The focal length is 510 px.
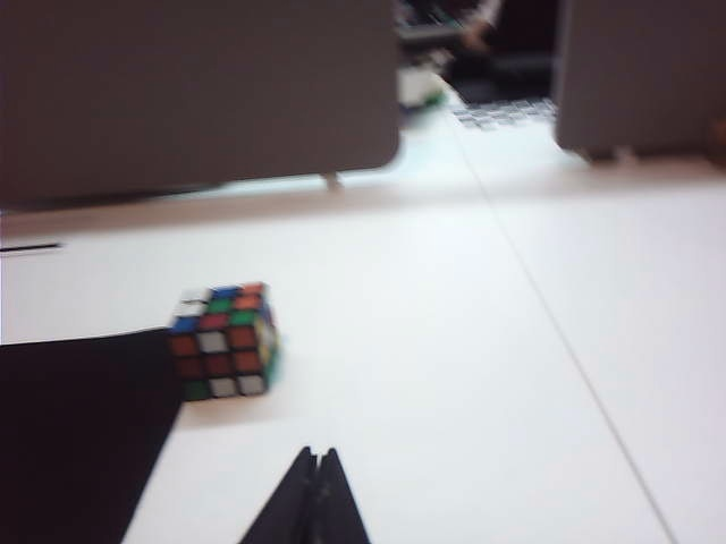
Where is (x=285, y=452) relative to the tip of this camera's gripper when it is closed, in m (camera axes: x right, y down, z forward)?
(-0.041, 0.071, 0.210)

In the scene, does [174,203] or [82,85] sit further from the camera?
[174,203]

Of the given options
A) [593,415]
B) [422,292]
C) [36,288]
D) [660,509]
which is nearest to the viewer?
[660,509]

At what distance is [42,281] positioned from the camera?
54.3 cm

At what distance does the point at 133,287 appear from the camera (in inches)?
20.22

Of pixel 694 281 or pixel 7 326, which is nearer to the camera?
pixel 694 281

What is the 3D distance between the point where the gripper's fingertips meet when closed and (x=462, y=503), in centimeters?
19.6

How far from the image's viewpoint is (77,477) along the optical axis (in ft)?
0.986

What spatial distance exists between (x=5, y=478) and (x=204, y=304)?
0.152m

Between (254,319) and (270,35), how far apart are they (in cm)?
42.6

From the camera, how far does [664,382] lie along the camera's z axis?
328 millimetres

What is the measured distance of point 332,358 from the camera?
1.250ft

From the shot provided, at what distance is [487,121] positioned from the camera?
3.249ft

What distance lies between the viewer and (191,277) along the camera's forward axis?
1.707 feet

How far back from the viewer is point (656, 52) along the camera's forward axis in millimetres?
633

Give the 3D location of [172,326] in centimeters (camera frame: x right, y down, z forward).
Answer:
(-12.7, 3.6, 33.3)

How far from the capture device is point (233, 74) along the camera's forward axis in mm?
641

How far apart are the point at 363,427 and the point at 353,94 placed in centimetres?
46.6

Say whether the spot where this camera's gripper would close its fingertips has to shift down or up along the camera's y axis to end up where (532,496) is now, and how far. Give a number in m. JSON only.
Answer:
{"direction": "down", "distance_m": 0.078}

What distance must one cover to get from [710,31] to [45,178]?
87.3 cm

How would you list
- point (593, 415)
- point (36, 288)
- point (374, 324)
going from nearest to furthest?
point (593, 415) < point (374, 324) < point (36, 288)

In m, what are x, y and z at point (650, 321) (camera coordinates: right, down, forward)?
(0.210, 0.038, 0.387)

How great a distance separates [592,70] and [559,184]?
145 millimetres

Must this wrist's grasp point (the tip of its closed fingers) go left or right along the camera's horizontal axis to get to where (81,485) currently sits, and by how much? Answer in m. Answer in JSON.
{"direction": "left", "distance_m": 0.155}

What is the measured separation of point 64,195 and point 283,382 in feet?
1.799

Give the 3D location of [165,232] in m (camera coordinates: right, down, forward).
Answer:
(-0.250, -0.046, 0.634)

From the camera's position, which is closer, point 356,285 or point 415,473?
point 415,473
